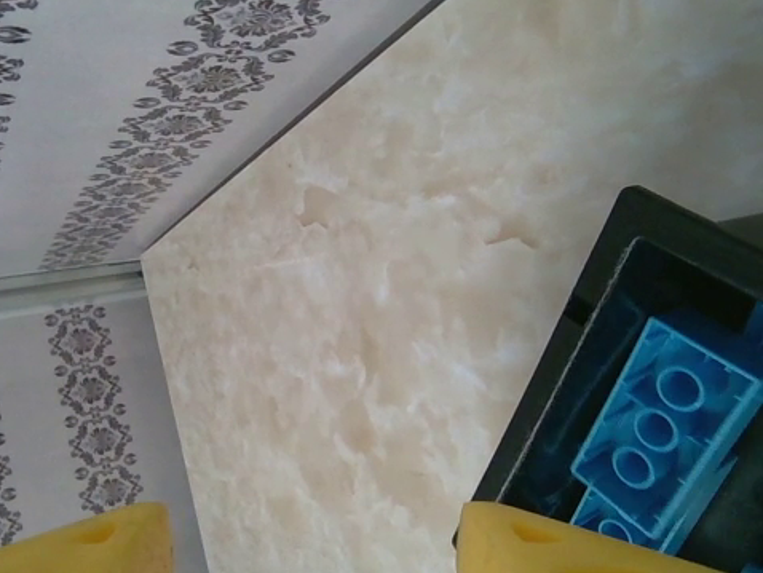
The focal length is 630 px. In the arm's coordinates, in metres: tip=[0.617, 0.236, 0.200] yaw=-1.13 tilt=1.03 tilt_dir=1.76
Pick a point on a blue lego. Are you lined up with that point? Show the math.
Blue lego: at (695, 383)
Spot straight below the gripper: (748, 365)
Offset right in the picture ≈ -0.012 m
Offset up in the picture ≈ -0.010 m
Picture right, in the arm's axes = (cos(yaw), sin(yaw)) = (cos(-1.13), sin(-1.13)) = (0.427, -0.904)
Picture up, in the arm's axes = (-sin(yaw), cos(yaw)) = (0.904, 0.427)
Move = offset right × picture right + offset up × picture up = -0.012 × (0.427, -0.904) + (-0.010) × (0.904, 0.427) = (-0.014, 0.007) m
Goal = tip + move = (0.617, 0.236) + (-0.014, 0.007) = (0.603, 0.243) m
Distance to move = √((-0.014)² + 0.007²) = 0.016 m
Lined up (within 0.02 m)? 0.016 < 0.02, so yes
